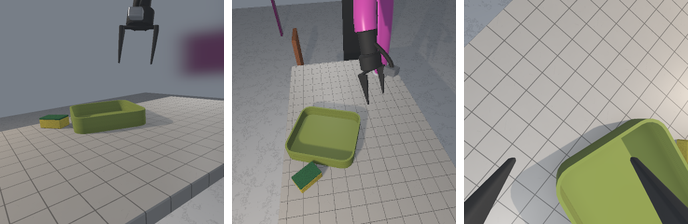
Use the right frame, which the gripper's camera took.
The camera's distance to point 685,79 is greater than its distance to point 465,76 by 7.1cm.
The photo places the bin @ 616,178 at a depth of 32.8cm.
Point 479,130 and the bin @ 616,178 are 31.7cm apart.
